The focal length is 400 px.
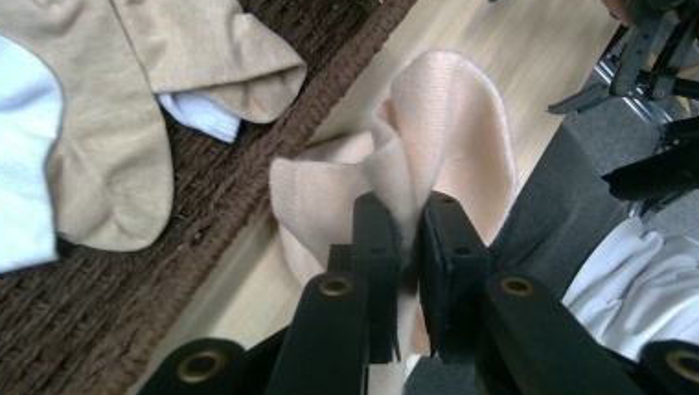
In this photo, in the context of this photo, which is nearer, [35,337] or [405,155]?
[405,155]

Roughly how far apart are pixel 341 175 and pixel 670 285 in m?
0.409

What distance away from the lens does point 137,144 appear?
23.0 cm

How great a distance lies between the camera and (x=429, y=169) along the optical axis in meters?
0.104

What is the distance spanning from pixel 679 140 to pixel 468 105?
5.371 feet

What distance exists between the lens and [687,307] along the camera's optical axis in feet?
1.084

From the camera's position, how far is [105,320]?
0.752ft

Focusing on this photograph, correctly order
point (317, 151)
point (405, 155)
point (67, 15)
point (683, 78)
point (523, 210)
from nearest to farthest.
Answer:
point (405, 155) → point (67, 15) → point (317, 151) → point (523, 210) → point (683, 78)

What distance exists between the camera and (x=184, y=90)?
23.2 centimetres

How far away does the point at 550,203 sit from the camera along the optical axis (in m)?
0.427

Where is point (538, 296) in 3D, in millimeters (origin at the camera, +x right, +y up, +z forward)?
(32, -17, 66)

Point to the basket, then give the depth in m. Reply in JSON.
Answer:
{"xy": [85, 300], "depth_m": 0.227}

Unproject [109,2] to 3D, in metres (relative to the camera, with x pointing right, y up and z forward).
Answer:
(-0.126, 0.103, 0.214)

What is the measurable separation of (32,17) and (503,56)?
31.6cm

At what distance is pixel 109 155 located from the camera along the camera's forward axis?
8.89 inches

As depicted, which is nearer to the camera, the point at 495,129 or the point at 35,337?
the point at 495,129

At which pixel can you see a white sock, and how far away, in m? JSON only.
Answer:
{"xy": [6, 151], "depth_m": 0.208}

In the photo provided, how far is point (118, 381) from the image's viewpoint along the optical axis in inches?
5.35

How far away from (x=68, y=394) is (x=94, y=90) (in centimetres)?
16.5
